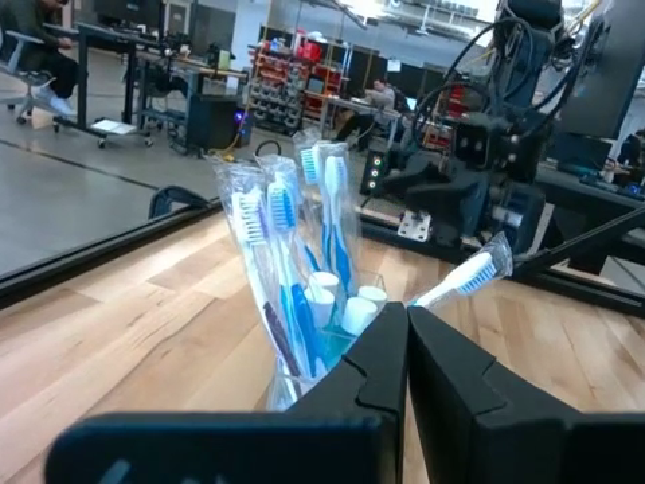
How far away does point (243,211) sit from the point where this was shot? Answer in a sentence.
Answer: That's 25.7 cm.
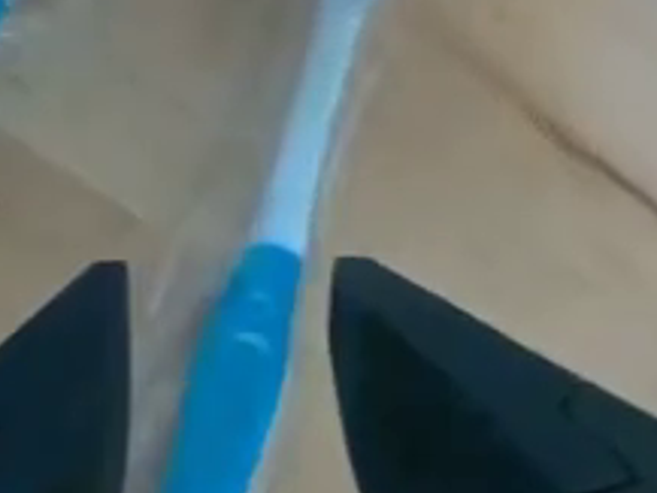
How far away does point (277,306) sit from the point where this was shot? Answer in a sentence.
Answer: That's 14.8 cm.
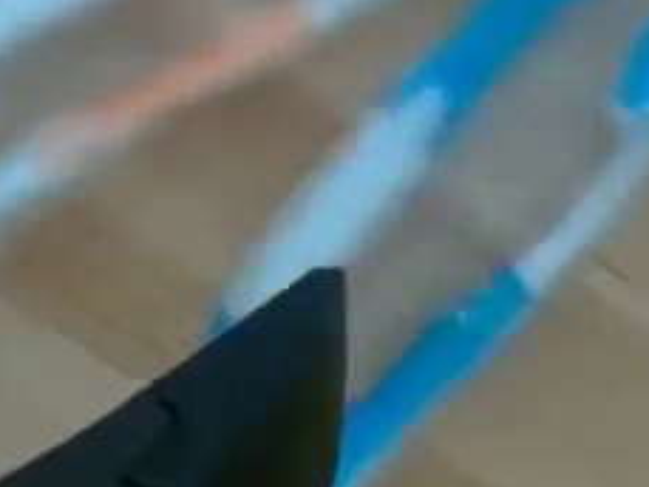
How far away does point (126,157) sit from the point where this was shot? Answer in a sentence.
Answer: That's 19.4 cm.
